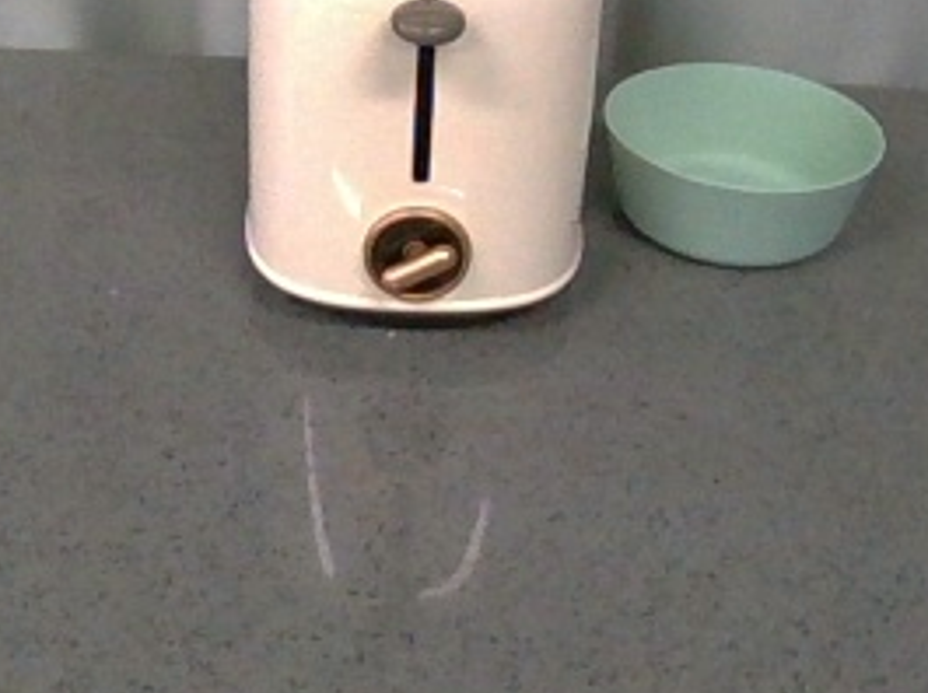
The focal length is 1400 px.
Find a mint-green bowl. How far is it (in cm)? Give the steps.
Position in the image: (737, 201)
Edges: (614, 164), (877, 164)
Size in pixels = 877 - 614 = 263 px
True size ≈ 11.4 cm
Distance = focal length × true size / size in pixels = 1400 × 11.4 / 263 = 60.7 cm
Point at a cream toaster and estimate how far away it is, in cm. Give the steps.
Position in the image: (425, 12)
Edges: (249, 46), (595, 51)
Size in pixels = √((595 - 249)² + (51 - 46)²) = 346 px
True size ≈ 12.4 cm
Distance = focal length × true size / size in pixels = 1400 × 12.4 / 346 = 50.2 cm
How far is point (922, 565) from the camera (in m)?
0.445
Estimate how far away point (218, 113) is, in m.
0.724
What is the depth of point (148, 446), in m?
0.490
